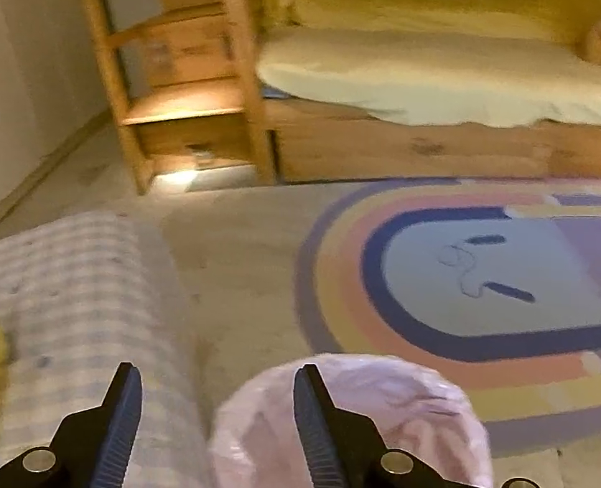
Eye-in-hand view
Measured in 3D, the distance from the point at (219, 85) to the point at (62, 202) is 0.8m.
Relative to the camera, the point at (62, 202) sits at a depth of 1.5m.
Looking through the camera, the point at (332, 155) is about 1.4m away.
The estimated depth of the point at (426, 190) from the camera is 1.3m.
